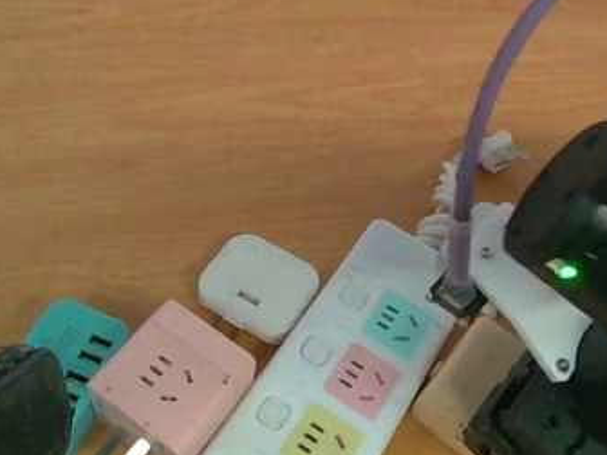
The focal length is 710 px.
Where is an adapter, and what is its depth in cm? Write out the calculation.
Pixel: (176, 380)
Edge pixels: (112, 357), (211, 433)
Span in pixels = √((211 - 112)² + (433 - 357)²) = 125 px
True span ≈ 6.2 cm
Distance = focal length · true span / span in pixels = 710 · 6.2 / 125 = 35.2 cm
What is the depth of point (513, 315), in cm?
30.1
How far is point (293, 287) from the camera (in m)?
0.44
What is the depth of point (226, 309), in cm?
41.7
